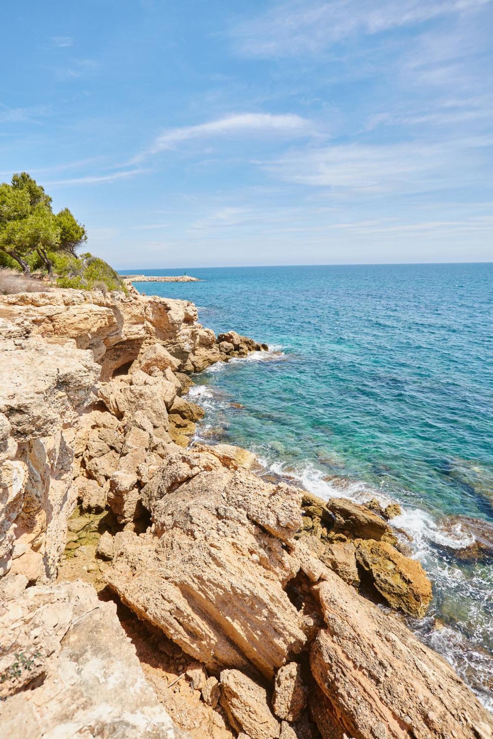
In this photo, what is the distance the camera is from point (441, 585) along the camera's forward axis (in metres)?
13.4

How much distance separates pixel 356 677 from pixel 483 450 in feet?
62.5

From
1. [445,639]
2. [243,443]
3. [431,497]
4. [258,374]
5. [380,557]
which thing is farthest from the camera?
[258,374]

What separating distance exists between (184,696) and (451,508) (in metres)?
14.9

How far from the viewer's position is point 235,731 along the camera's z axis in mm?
7730

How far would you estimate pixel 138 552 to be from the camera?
9914 mm

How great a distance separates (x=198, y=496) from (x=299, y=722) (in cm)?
564

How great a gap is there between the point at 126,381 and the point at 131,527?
1349 centimetres

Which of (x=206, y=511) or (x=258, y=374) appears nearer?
(x=206, y=511)

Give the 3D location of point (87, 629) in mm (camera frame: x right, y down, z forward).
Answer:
(-2819, 4624, 6211)

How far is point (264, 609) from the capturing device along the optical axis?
8.41m

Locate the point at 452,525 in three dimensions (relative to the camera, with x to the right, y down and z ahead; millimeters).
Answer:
(9605, 7286, 16297)

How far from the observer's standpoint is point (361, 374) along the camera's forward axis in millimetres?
35938

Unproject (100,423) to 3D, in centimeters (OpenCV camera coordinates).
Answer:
(-742, 276, 1780)

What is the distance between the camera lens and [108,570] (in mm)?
9562

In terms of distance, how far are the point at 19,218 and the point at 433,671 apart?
115 ft

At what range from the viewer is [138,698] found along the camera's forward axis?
5.28 m

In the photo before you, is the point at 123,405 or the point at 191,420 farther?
the point at 191,420

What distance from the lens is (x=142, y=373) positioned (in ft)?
78.7

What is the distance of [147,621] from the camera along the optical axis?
357 inches

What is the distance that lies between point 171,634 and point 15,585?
3785 mm

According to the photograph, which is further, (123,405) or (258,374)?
(258,374)

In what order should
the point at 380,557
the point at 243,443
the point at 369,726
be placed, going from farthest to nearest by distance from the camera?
1. the point at 243,443
2. the point at 380,557
3. the point at 369,726
